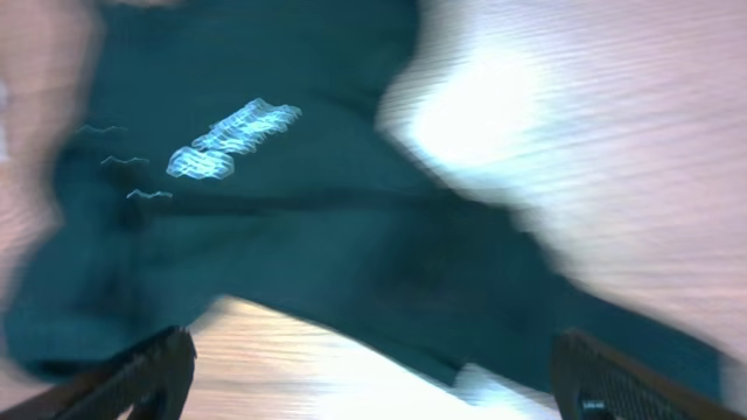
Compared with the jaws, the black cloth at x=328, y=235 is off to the left.
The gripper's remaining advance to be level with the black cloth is eighteen centimetres.
